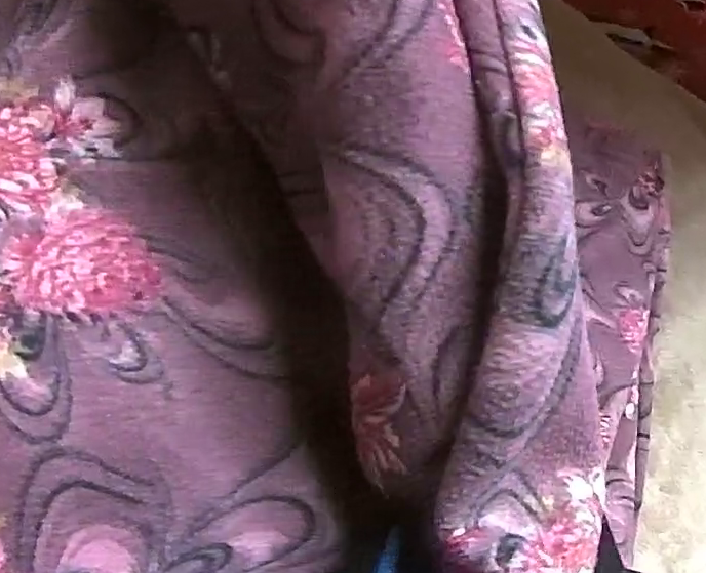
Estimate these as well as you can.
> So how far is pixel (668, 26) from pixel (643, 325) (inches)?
approximately 8.3 in
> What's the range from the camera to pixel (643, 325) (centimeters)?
approximately 22.3 cm
